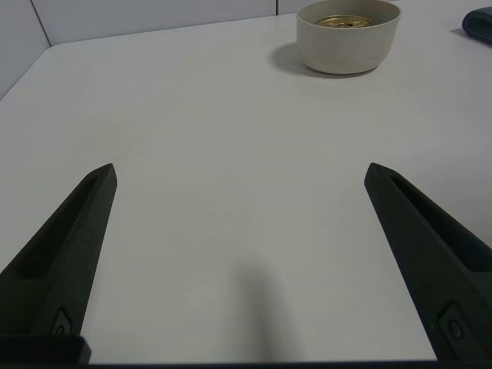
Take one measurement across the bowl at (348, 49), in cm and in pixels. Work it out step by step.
Physical size ≈ 10.4 cm
Opposite edges: (296, 37), (394, 37)
Size in the image = 394 − 296 = 98 px
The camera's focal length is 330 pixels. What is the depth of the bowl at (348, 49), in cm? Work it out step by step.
Depth = focal length × physical size ÷ size in the image = 330 × 10.4 ÷ 98 = 35.0 cm
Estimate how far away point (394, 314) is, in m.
0.178
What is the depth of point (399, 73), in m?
0.376
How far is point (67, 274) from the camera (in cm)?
7.8
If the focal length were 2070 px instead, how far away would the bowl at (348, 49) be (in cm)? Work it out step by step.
Depth = focal length × physical size ÷ size in the image = 2070 × 10.4 ÷ 98 = 219.7 cm
